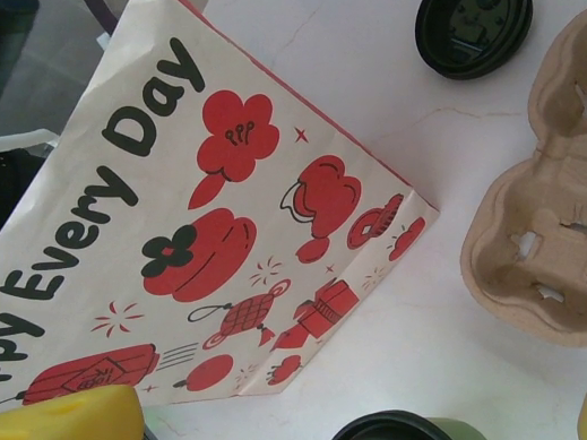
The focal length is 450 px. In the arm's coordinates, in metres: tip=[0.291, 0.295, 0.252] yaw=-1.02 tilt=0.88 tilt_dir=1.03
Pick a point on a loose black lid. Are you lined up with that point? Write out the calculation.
Loose black lid: pixel (475, 25)
Where the gripper would land if lowered straight down: (532, 389)
Offset right in the image ≈ -0.012 m
Offset up in the image ≈ 0.279 m
Image right, in the arm's axes = (cos(yaw), sin(yaw)) = (cos(-1.02), sin(-1.02)) = (0.523, -0.852)
Image up, in the arm's axes = (-sin(yaw), cos(yaw)) = (0.852, 0.523)
Move = offset right × image right + offset up × image up = -0.012 × (0.523, -0.852) + 0.279 × (0.852, 0.523) = (0.231, 0.156) m
Goal = tip + move = (0.291, 0.295) + (0.231, 0.156) = (0.522, 0.451) m
Distance to move = √(0.231² + 0.156²) = 0.279 m
Lined up (within 0.02 m)? 0.279 ≥ 0.02, so no
